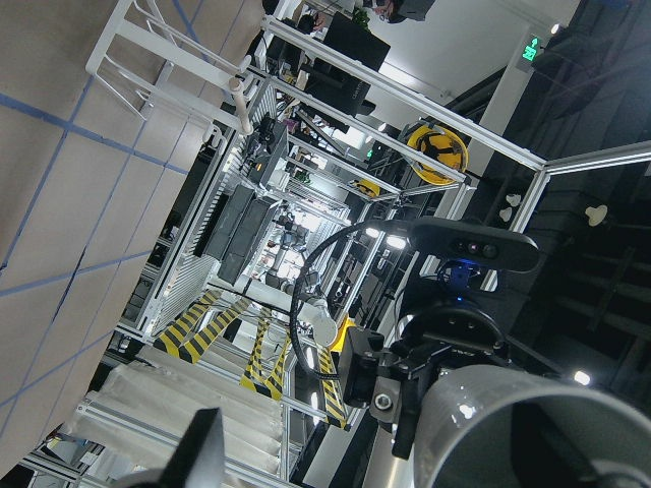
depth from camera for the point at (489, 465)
15.0 centimeters or so.
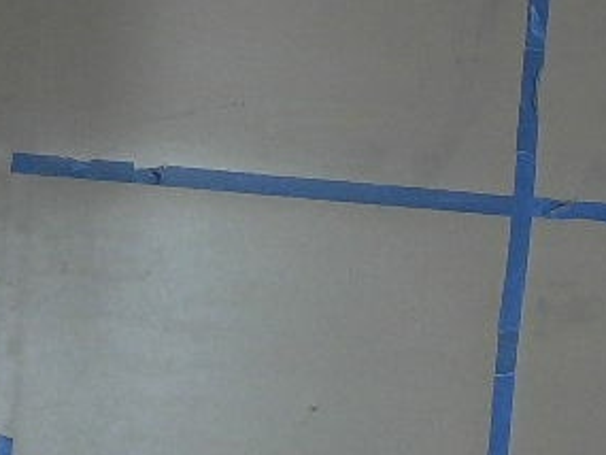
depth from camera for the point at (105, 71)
49.5 centimeters or so.
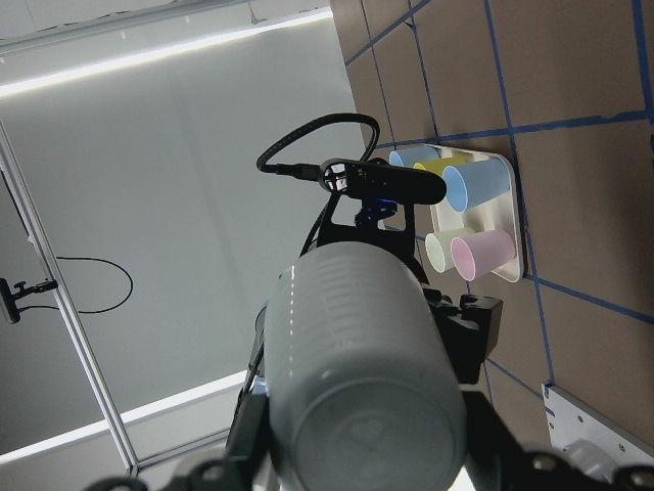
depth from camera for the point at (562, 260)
68.0 centimeters or so.
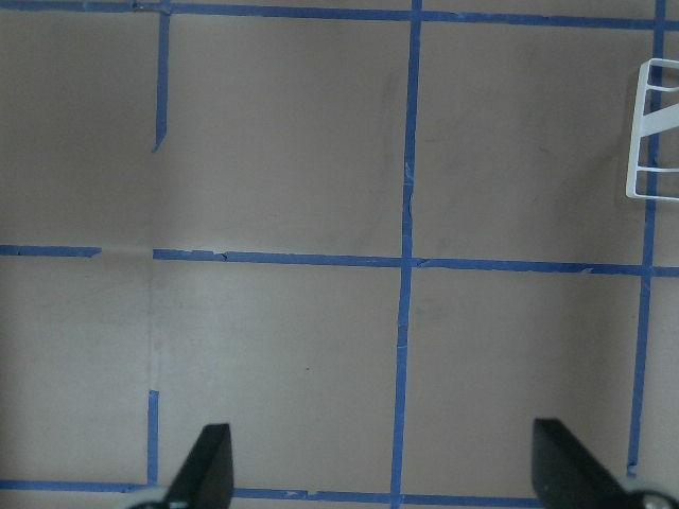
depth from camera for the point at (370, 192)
48.3 centimeters or so.
